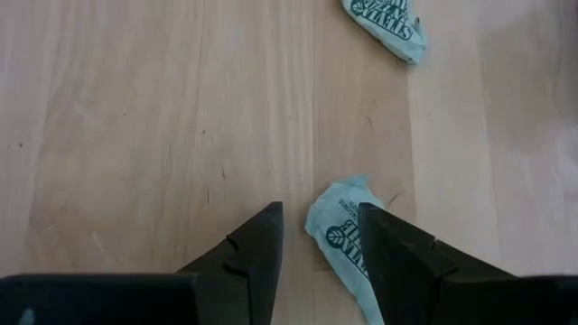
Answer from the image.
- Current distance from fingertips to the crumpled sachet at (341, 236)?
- 1.4 centimetres
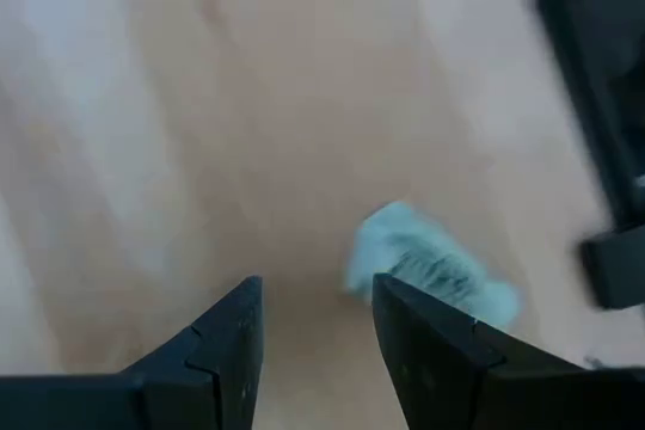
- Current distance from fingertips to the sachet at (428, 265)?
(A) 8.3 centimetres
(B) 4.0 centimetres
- (B) 4.0 centimetres
